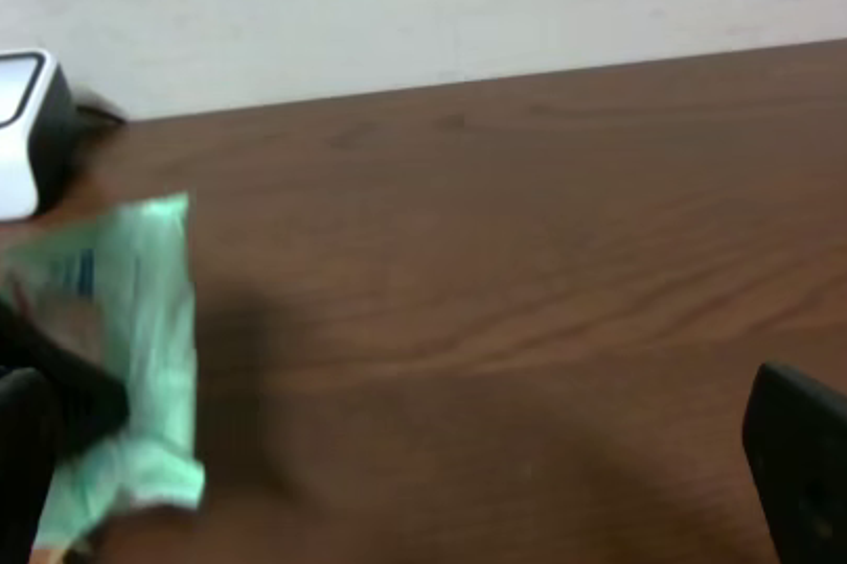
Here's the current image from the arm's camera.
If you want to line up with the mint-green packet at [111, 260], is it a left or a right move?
left
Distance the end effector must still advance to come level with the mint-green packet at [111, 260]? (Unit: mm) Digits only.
130
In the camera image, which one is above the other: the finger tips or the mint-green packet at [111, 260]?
the mint-green packet at [111, 260]
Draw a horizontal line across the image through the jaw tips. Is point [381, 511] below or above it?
below
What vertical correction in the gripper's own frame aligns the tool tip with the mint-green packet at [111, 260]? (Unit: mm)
49 down
